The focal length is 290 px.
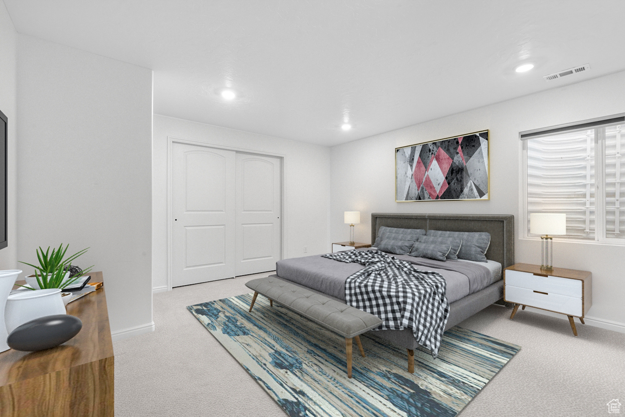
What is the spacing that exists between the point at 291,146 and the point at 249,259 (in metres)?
2.21

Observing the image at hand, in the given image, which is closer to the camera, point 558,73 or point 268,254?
point 558,73

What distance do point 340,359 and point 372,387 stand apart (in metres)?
0.38

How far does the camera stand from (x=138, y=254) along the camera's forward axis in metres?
2.67

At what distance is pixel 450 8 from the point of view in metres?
1.88

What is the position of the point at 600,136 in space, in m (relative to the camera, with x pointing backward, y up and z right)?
(-2.92, 0.73, 2.92)

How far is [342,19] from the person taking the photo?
78.5 inches

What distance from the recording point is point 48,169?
2271 mm

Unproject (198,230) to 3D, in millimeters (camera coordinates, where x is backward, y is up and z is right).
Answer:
(-4441, -334, -1761)

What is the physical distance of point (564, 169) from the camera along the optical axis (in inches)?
124

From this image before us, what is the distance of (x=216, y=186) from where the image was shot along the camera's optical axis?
15.2ft

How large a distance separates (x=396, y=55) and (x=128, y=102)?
2.41m

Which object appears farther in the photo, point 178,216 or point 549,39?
point 178,216

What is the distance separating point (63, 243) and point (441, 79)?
3695 millimetres

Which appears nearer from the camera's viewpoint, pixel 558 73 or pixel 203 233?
pixel 558 73

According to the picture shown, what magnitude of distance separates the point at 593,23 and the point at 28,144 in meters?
4.22

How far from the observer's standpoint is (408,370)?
2.07 metres

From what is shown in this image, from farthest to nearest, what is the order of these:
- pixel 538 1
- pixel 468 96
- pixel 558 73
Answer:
pixel 468 96 → pixel 558 73 → pixel 538 1

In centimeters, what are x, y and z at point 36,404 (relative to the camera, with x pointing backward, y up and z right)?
(-77, -52, -74)

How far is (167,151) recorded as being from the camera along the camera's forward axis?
162 inches

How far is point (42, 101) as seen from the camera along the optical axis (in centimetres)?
225

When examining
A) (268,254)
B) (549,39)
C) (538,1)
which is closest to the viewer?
(538,1)

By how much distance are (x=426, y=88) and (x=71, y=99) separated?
333 centimetres
